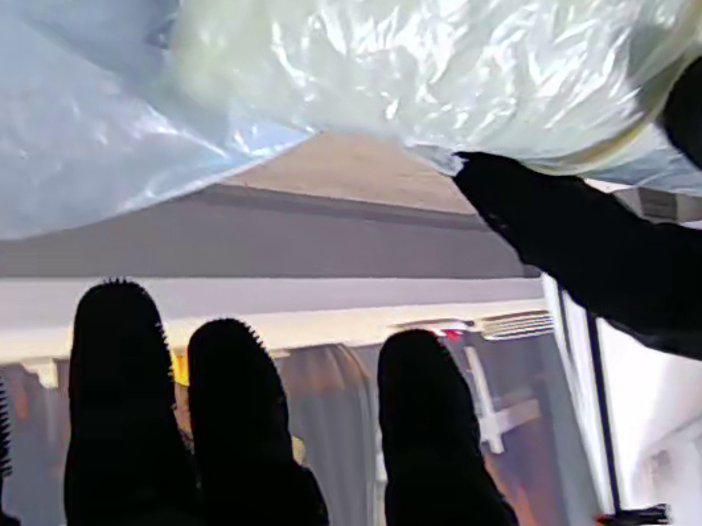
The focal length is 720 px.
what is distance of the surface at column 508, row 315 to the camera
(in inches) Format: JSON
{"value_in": 38.8}

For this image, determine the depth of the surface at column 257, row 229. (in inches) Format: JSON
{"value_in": 24.7}

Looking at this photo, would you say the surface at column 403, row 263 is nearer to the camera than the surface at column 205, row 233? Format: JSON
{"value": false}

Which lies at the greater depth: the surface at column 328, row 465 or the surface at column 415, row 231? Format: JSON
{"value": "surface at column 415, row 231"}

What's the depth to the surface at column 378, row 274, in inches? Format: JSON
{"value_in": 29.7}

